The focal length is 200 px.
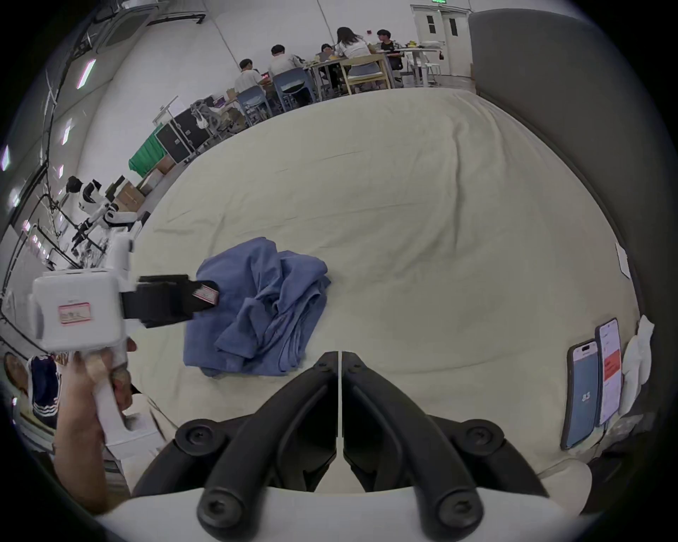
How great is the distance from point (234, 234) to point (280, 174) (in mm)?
207

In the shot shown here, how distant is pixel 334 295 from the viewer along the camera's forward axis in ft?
0.878

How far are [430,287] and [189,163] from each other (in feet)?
19.351

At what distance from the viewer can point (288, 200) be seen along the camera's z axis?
15.98 inches

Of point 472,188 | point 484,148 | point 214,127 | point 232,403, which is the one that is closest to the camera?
point 232,403

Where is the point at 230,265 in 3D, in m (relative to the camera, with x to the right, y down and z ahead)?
(-0.151, -0.009, 0.255)

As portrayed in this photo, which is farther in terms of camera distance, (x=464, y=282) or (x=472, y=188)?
(x=472, y=188)

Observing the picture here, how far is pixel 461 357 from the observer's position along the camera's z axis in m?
0.186

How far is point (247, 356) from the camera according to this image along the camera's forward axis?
22.6 cm

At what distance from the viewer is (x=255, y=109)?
2480 millimetres

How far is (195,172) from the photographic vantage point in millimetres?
906

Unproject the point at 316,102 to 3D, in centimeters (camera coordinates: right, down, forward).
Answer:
(-34.3, -265.4, 241.5)

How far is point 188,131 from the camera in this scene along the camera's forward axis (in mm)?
3157

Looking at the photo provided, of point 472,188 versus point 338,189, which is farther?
point 338,189

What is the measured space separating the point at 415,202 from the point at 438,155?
18.0 cm

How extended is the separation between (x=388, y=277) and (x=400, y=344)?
0.290 ft

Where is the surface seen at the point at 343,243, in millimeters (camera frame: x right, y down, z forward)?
(7, -43, 307)

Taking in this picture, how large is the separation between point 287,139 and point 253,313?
0.683 metres

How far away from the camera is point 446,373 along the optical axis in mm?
183

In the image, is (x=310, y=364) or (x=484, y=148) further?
(x=484, y=148)

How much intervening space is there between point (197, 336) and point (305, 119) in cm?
91.9

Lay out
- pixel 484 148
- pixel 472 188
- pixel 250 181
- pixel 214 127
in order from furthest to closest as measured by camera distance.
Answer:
pixel 214 127 → pixel 250 181 → pixel 484 148 → pixel 472 188

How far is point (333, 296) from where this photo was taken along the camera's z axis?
26.7 cm
